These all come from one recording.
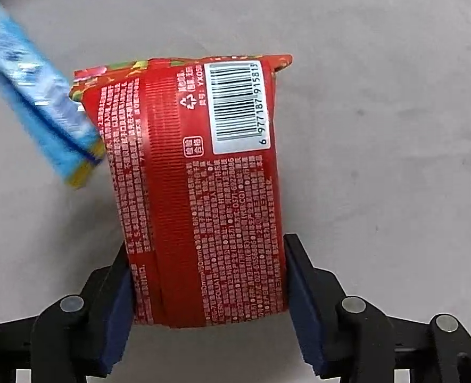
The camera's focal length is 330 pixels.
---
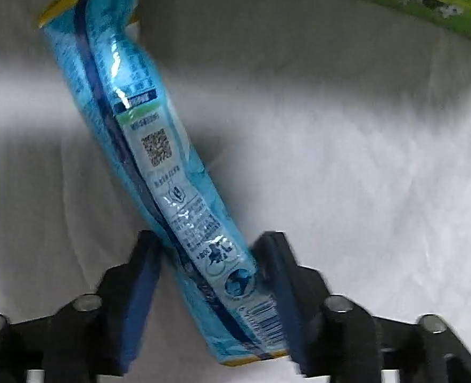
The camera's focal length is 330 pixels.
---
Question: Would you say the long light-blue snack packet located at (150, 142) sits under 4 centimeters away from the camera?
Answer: No

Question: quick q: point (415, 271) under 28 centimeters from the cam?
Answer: Yes

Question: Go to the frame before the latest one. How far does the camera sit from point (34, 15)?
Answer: The depth of point (34, 15) is 11.4 centimeters.

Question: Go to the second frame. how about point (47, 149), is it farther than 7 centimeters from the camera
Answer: Yes

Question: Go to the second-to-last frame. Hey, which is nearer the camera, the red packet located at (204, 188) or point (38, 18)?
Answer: From the camera's viewpoint, the closer of the red packet located at (204, 188) and point (38, 18) is the red packet located at (204, 188).

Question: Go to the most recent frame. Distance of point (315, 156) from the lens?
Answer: The distance from the camera to point (315, 156) is 11.3 centimeters.

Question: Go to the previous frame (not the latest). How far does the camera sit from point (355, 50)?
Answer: The distance between the lens and point (355, 50) is 11.7 centimeters.

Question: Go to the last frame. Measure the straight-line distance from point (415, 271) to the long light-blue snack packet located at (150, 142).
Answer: The distance separating point (415, 271) and the long light-blue snack packet located at (150, 142) is roughly 12.2 centimeters.

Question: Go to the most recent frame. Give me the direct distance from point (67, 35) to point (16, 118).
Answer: The direct distance between point (67, 35) and point (16, 118) works out to 4.0 centimeters.

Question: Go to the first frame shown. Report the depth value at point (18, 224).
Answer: Point (18, 224) lies at roughly 13.7 centimeters from the camera.

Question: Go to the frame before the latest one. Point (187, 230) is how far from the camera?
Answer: The depth of point (187, 230) is 9.1 centimeters.

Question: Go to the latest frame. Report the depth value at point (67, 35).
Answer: Point (67, 35) appears at a camera distance of 8.9 centimeters.

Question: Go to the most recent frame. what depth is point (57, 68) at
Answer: The distance between the lens and point (57, 68) is 9.9 centimeters.

